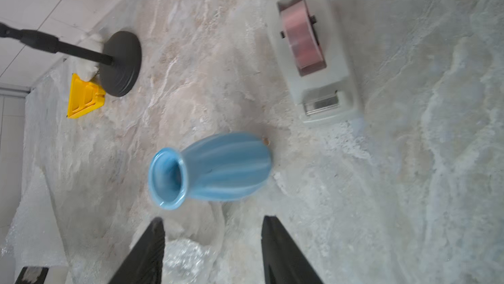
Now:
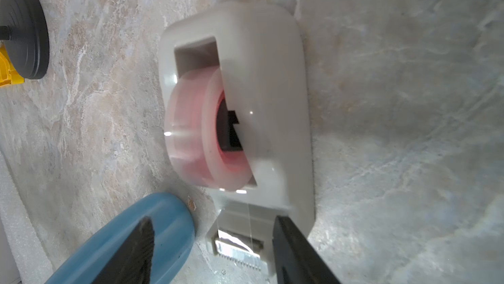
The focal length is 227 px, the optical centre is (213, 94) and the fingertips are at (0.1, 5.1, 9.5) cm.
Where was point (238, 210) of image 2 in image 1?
[313, 96]
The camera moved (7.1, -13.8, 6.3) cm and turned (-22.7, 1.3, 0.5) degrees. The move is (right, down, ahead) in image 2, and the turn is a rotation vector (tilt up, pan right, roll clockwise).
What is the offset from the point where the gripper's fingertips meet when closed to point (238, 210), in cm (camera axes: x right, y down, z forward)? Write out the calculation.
Same point in image 1: (313, 96)
Lens distortion: small
With the camera's turn undone = (313, 96) rotated by (22.7, -1.3, -0.5) degrees = (314, 1)
Parallax in y = 1 - 210 = -209 px
Pixels from centre = 1 - 94 = -93 px
Depth = (focal length * move down - pixels from centre * move ahead) / parallax = (227 * (-13.8) - (-93) * 6.3) / (-209) = (-3132.6 - (-585.9)) / (-209) = -2546.7 / (-209) = 12.2 cm
Right of the camera ~ 1.3 cm
Down from the camera ~ 5.8 cm
Offset = (right, down, depth) - fingertips = (1.3, 5.8, 12.2) - (0.1, 5.1, 9.5) = (1.2, 0.7, 2.7) cm
Between the fingers? no
